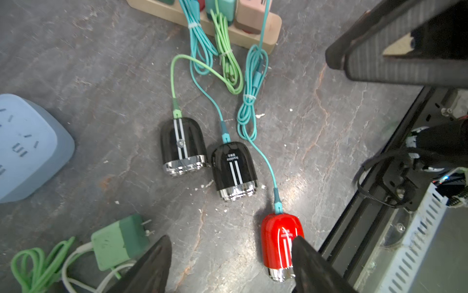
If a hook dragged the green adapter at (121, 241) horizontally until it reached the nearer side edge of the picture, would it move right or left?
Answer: Left.
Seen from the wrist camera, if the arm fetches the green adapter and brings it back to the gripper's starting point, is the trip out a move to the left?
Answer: Yes.
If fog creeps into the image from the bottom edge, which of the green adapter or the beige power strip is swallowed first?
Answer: The green adapter.
